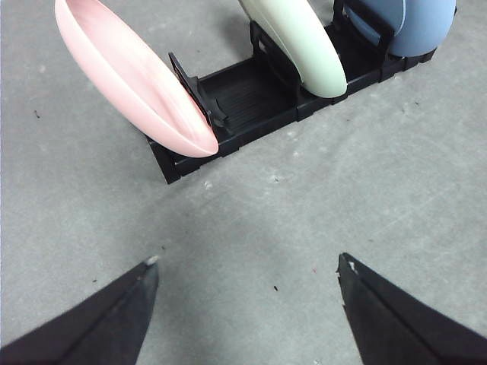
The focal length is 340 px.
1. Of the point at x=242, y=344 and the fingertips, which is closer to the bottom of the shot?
the point at x=242, y=344
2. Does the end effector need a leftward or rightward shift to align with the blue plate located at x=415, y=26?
right
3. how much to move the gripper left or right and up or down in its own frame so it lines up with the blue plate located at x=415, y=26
right: 184 millimeters, up: 99 millimeters
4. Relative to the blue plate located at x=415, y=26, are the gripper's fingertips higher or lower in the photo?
lower
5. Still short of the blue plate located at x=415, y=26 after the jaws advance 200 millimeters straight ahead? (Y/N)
Y
